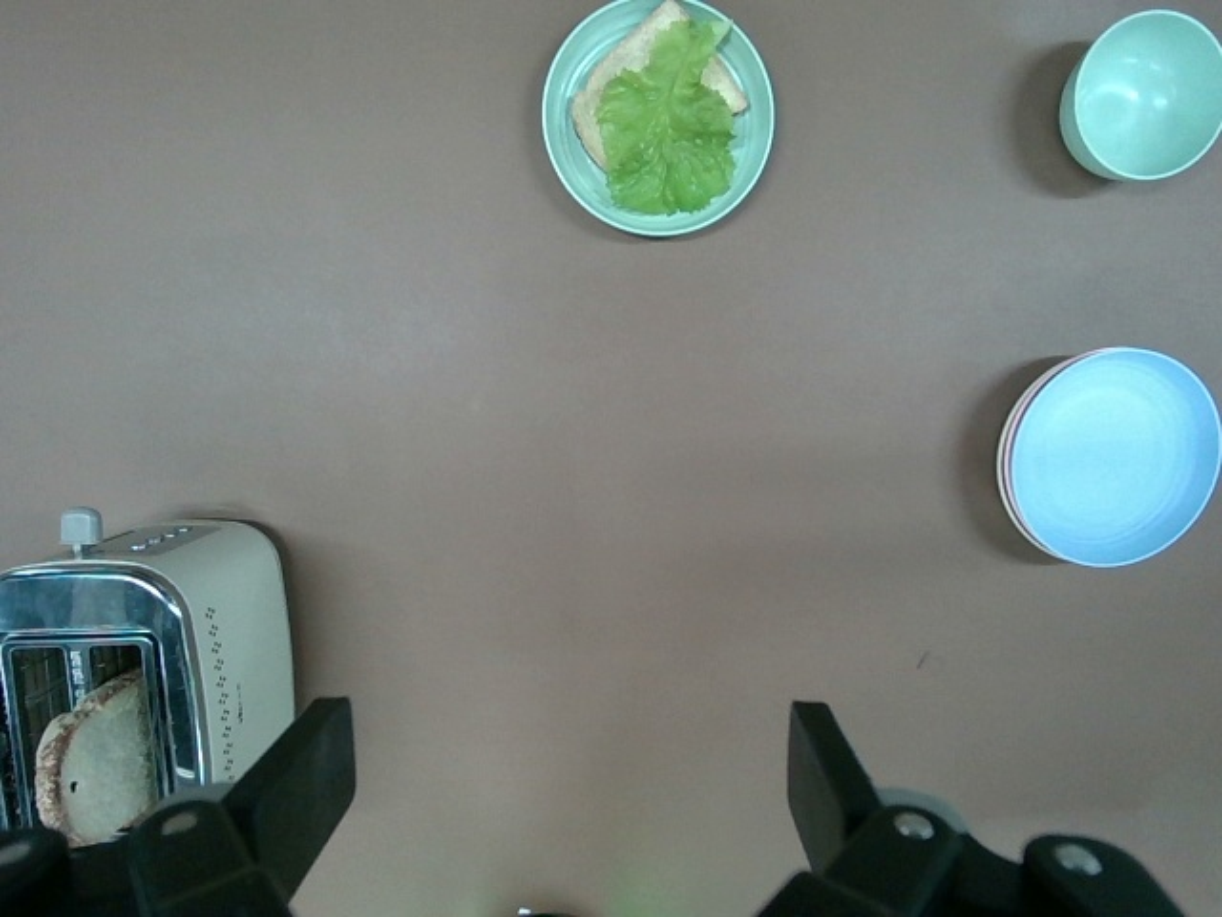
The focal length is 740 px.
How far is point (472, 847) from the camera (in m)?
0.719
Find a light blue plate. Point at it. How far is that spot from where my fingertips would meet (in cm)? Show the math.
Where the fingertips would meet: at (570, 746), depth ≈ 16.4 cm
Light blue plate: at (1117, 440), depth ≈ 68.5 cm
Forward = object depth - fingertip depth = 68.5 - 16.4 = 52.1 cm
Right of the fingertips ≈ 47.8 cm
Down from the fingertips ≈ -8.7 cm
Straight-line distance = √(forward² + right² + down²) = √(52.1² + 47.8² + (-8.7)²) = 71.2 cm
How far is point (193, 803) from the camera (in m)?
0.110
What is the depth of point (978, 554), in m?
0.708
